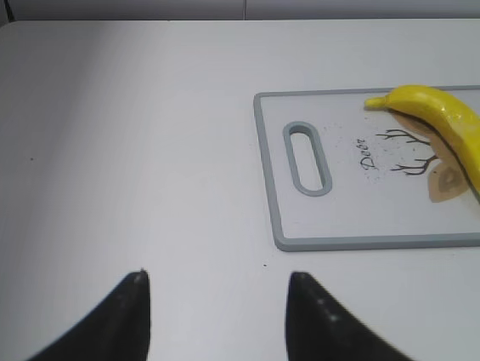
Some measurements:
[INFO] left or right the cutting board at (345,243): Right.
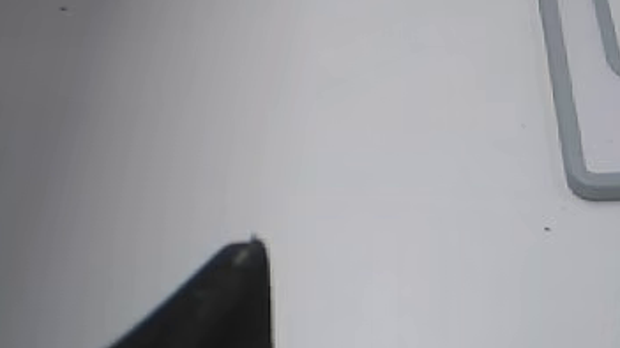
[INFO] left or right the board at (571,105): Right.
